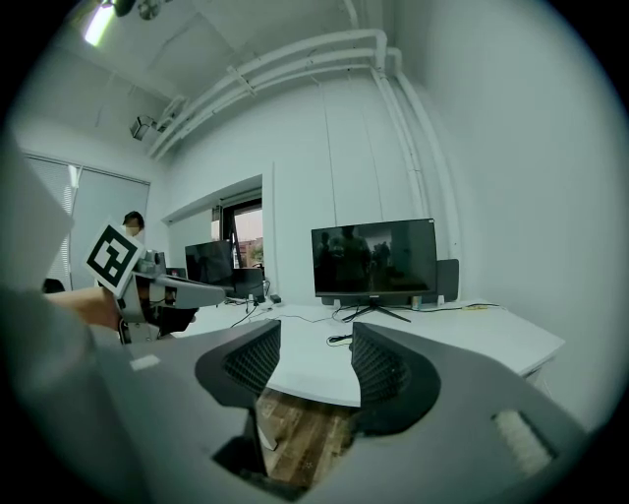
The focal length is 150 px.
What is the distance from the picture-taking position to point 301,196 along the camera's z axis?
102.0 centimetres

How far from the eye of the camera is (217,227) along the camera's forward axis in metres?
1.539

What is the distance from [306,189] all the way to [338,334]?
0.912 metres

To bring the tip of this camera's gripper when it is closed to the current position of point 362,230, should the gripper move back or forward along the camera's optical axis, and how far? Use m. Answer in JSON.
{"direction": "forward", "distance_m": 0.582}

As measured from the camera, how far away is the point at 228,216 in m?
1.575

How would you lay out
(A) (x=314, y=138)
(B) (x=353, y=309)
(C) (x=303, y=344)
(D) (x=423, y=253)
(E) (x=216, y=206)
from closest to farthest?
(C) (x=303, y=344)
(D) (x=423, y=253)
(B) (x=353, y=309)
(A) (x=314, y=138)
(E) (x=216, y=206)

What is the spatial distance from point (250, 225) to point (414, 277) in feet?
5.085

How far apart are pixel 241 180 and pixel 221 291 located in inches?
51.63

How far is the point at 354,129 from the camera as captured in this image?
2.965ft

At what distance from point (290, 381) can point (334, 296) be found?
0.462 metres

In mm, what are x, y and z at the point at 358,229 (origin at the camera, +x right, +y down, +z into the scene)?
(201, -93, 695)

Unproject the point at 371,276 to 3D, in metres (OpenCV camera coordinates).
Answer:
(0.260, 0.128, 0.678)

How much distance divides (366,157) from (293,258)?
2.842 ft

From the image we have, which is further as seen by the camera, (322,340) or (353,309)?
(353,309)

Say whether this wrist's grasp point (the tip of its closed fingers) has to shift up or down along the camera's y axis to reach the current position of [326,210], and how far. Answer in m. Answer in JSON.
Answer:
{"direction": "up", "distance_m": 0.314}

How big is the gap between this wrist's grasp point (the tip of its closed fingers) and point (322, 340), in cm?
51.8

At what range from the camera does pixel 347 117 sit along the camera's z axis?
0.914m

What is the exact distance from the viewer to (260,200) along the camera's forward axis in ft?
4.612

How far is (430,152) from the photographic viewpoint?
75.0cm

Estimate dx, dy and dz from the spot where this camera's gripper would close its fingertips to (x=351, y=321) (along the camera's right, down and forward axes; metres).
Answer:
(0.174, 0.293, 0.555)

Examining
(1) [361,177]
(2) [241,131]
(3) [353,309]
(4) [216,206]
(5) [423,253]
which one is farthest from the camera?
(4) [216,206]

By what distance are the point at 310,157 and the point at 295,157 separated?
4.86 inches

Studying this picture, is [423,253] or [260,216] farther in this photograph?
[260,216]

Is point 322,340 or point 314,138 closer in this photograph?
point 322,340

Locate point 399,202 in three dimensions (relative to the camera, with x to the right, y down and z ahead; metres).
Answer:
(0.519, -0.294, 0.836)

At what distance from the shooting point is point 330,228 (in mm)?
741

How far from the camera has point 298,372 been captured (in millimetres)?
360
